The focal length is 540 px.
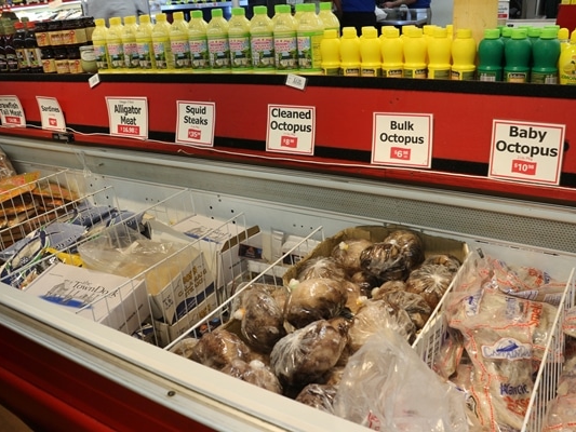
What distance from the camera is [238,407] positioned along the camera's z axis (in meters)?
0.97

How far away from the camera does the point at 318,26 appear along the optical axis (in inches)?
66.2

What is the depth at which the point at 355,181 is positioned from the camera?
1726mm

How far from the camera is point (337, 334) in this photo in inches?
49.3

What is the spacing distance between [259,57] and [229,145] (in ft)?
1.11

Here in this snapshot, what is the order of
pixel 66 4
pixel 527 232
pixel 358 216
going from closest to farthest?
pixel 527 232, pixel 358 216, pixel 66 4

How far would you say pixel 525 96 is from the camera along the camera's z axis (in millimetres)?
1332

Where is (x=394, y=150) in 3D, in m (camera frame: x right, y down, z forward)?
(0.32, -0.19, 1.59)

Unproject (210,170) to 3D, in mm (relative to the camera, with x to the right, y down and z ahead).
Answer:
(-299, -177, 2079)

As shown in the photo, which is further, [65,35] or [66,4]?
[66,4]

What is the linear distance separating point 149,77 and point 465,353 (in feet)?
4.96

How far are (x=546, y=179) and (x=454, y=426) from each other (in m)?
0.66

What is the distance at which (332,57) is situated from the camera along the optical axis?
1651 mm

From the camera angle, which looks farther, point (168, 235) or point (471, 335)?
point (168, 235)

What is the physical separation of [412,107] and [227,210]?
898mm

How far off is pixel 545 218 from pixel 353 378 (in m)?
0.70

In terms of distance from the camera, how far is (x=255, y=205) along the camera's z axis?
2.02 meters

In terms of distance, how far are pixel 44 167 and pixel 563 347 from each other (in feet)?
8.15

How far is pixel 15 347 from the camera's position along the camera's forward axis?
1.50m

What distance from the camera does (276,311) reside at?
1416 mm

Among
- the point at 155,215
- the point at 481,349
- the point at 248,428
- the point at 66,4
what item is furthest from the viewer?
the point at 66,4

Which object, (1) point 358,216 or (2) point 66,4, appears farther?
(2) point 66,4

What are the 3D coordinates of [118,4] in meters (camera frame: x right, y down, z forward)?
(-1.48, -1.84, 4.73)
